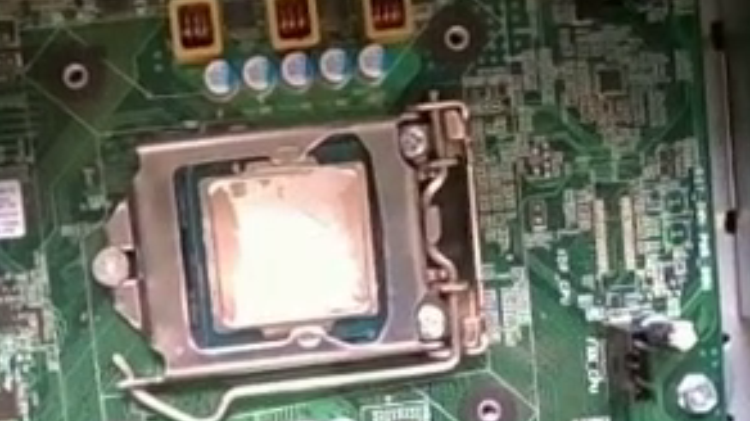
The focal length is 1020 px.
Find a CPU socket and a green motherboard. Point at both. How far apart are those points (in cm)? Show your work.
CPU socket: pixel (304, 260), depth ≈ 19.7 cm
Green motherboard: pixel (155, 19), depth ≈ 19.6 cm
Offset across the image ≈ 5.5 cm
Depth offset = 19.7 - 19.6 = 0.1 cm
Straight-line distance = sqrt(offset across the image^2 + depth offset^2) = sqrt(5.5^2 + 0.1^2) = 5.5 cm
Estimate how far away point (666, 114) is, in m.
0.203
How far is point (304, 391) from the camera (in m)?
0.202
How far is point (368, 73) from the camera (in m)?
0.192
